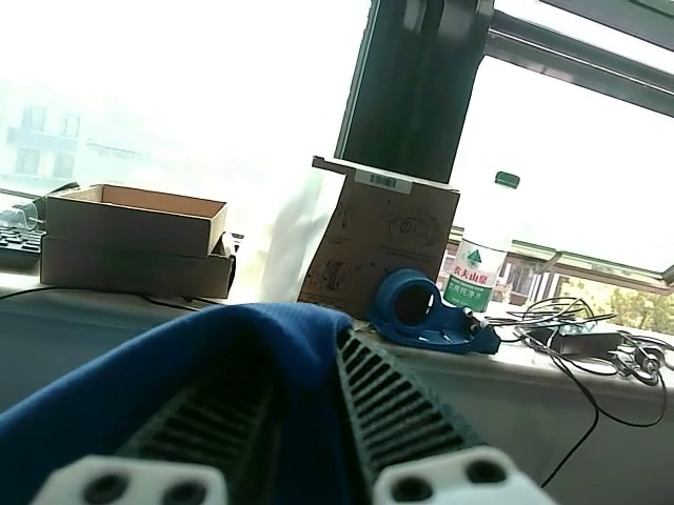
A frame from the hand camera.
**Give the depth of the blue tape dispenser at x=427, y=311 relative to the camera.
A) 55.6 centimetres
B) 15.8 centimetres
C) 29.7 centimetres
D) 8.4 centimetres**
A

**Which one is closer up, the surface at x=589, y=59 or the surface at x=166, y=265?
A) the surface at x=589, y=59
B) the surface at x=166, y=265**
B

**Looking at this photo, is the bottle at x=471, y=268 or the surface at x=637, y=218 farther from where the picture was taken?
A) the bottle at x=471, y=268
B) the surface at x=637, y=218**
B

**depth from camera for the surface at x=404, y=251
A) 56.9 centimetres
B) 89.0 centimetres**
A

